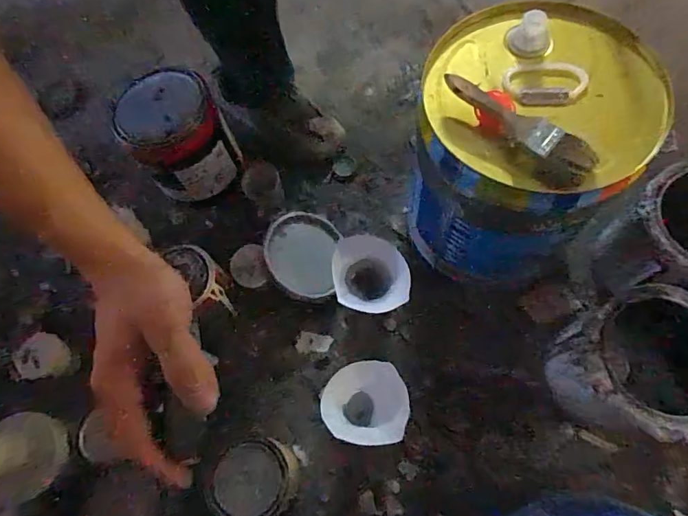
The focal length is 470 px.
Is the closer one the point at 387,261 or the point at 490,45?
the point at 490,45

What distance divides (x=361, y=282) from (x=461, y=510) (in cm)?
34.3

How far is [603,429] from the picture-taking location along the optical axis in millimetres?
647

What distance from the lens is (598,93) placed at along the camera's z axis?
1.647ft

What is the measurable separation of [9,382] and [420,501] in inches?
23.31

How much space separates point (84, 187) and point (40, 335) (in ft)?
1.712

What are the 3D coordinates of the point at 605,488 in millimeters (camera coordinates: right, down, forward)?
(337, 295, 619)

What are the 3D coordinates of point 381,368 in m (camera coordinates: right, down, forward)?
(0.051, 0.148, 0.640)

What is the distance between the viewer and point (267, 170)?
81.6cm

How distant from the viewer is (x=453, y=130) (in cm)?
49.7

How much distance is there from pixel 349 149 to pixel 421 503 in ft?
1.888

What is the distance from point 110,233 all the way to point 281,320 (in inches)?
18.51

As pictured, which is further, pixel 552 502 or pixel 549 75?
pixel 552 502

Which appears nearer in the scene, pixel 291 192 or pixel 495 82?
pixel 495 82

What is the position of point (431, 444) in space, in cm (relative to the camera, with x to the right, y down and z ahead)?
(12.9, 27.4, 70.6)

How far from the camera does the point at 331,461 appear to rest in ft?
2.278

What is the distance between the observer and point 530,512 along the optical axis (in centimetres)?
64.3

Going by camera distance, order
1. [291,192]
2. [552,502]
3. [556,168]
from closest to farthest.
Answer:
[556,168], [552,502], [291,192]

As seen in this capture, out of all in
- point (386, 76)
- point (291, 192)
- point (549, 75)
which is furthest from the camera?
point (386, 76)

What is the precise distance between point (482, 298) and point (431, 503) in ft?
1.020

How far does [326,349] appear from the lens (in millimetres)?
757

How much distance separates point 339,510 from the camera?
666 mm

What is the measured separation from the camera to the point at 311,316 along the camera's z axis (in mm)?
768
